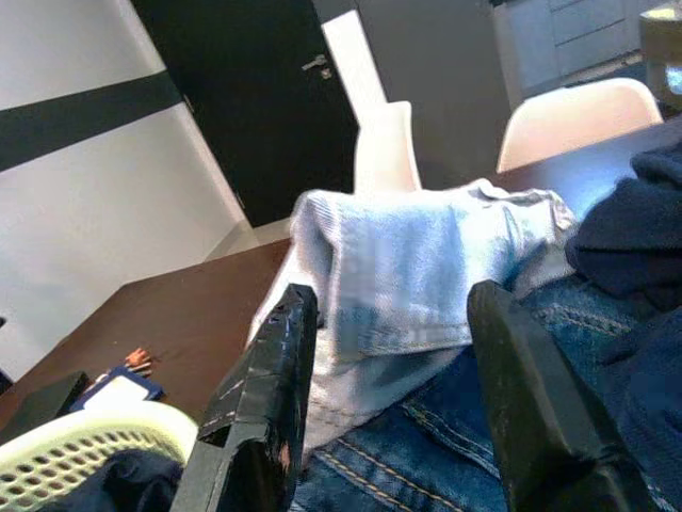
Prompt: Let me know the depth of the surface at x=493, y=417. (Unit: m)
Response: 0.084 meters

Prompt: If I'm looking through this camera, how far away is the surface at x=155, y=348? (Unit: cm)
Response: 55.4 centimeters

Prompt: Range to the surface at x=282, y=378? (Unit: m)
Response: 0.073 meters

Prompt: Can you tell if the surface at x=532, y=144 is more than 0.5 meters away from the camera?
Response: yep

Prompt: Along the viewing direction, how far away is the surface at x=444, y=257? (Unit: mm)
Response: 182 millimeters

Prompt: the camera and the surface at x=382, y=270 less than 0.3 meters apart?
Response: yep

